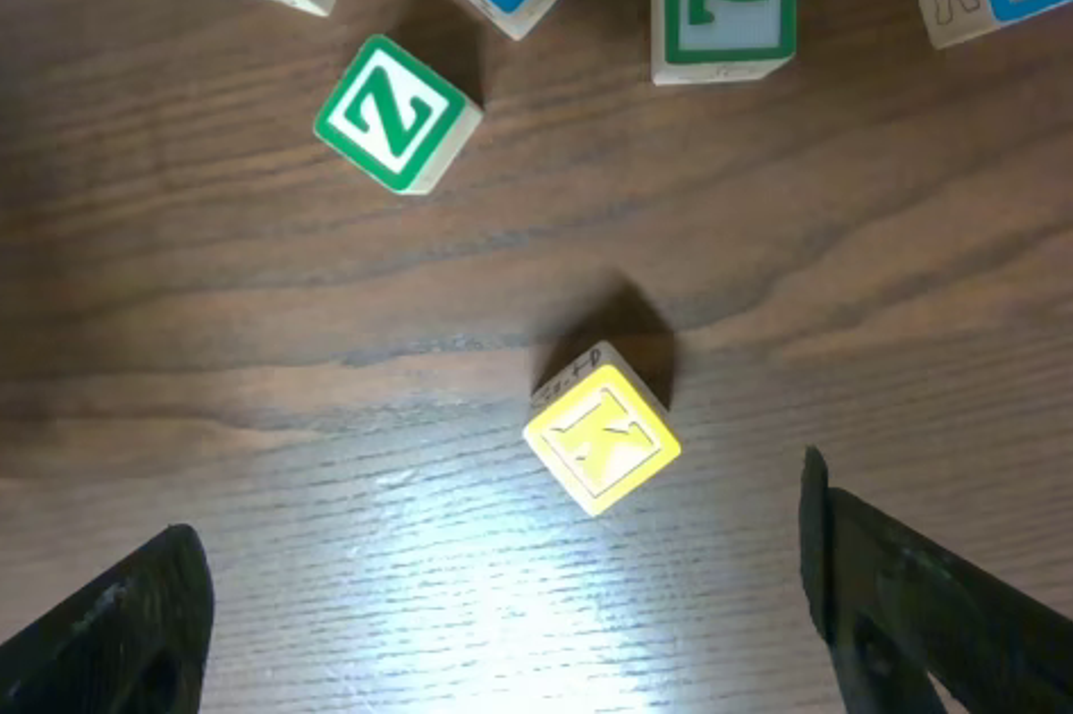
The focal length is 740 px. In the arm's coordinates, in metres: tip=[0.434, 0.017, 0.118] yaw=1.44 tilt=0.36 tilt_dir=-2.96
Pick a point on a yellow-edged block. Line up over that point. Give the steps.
Yellow-edged block: at (600, 438)
Going straight down, the gripper lands at: (532, 397)
Error right in the image ≈ 0.018 m
Error up in the image ≈ -0.008 m
Image right, in the arm's axes = (cos(yaw), sin(yaw)) = (cos(1.44), sin(1.44)) = (0.130, 0.991)
Image up, in the arm's axes = (-sin(yaw), cos(yaw)) = (-0.991, 0.130)
Move = error right · image right + error up · image up = 0.018 · (0.130, 0.991) + (-0.008) · (-0.991, 0.130) = (0.010, 0.017) m
Goal = tip + move = (0.434, 0.017) + (0.010, 0.017) = (0.444, 0.034) m
Length of the move = √(0.010² + 0.017²) = 0.01972 m
Already lined up (within 0.02 m)? 0.01972 < 0.02, so yes
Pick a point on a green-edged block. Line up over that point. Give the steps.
Green-edged block: at (398, 121)
Going straight down, the gripper lands at: (532, 397)
Error right in the image ≈ -0.033 m
Error up in the image ≈ 0.072 m
Image right, in the arm's axes = (cos(yaw), sin(yaw)) = (cos(1.44), sin(1.44)) = (0.130, 0.991)
Image up, in the arm's axes = (-sin(yaw), cos(yaw)) = (-0.991, 0.130)
Move = error right · image right + error up · image up = -0.033 · (0.130, 0.991) + 0.072 · (-0.991, 0.130) = (-0.076, -0.023) m
Goal = tip + move = (0.434, 0.017) + (-0.076, -0.023) = (0.358, -0.006) m
Length of the move = √((-0.076)² + (-0.023)²) = 0.079 m
Already lined up (within 0.02 m)? 0.079 ≥ 0.02, so no
